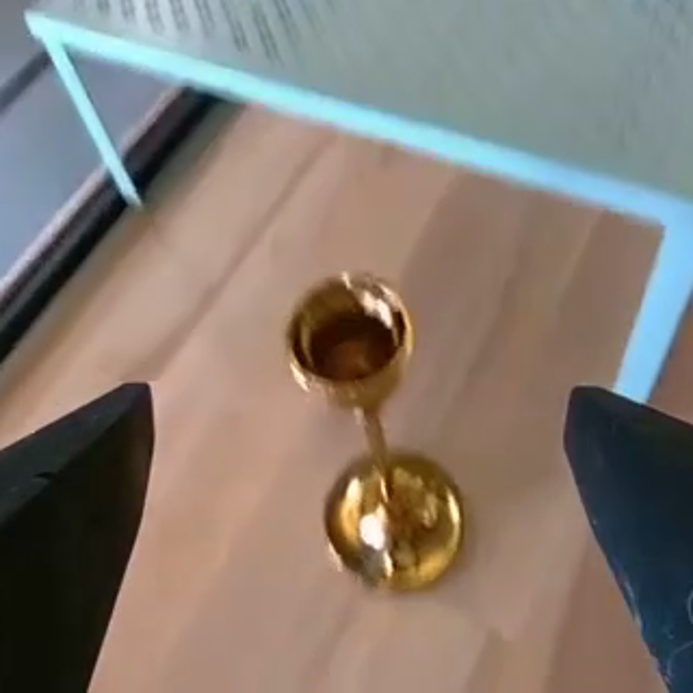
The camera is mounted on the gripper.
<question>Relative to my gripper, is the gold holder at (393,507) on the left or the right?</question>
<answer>Right, no doubt.</answer>
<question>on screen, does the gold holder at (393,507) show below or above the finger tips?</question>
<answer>In the image, the gold holder at (393,507) is below the finger tips.</answer>
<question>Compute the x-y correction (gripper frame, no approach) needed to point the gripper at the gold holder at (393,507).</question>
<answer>It's 3.4 cm right and 14.8 cm down.</answer>
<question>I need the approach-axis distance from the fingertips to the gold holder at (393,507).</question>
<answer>18.6 cm in the pointing direction.</answer>
